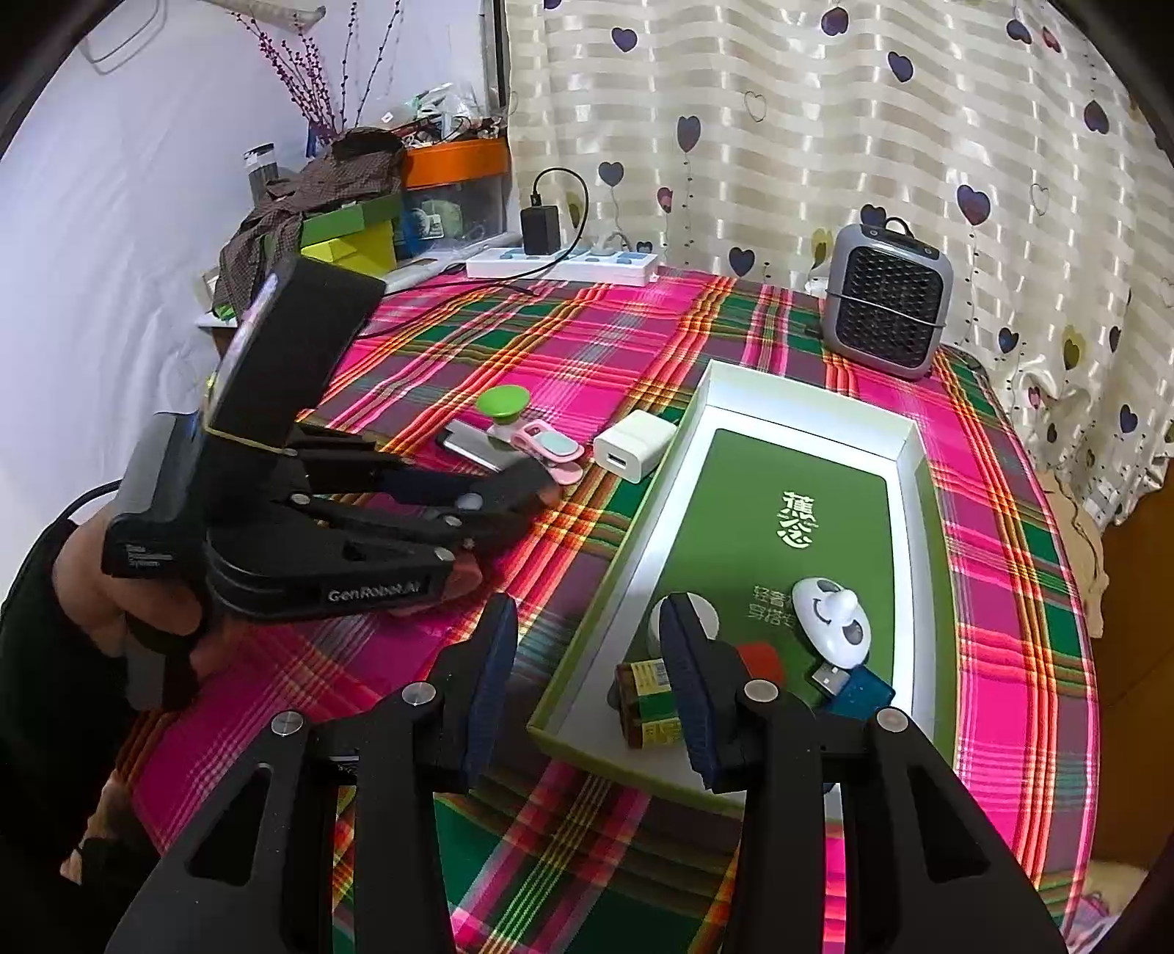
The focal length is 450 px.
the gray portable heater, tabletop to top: 12.6 cm.
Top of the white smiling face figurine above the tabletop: 2.9 cm.
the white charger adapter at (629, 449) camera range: 24.0 cm.
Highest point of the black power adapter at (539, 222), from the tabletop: 8.5 cm.
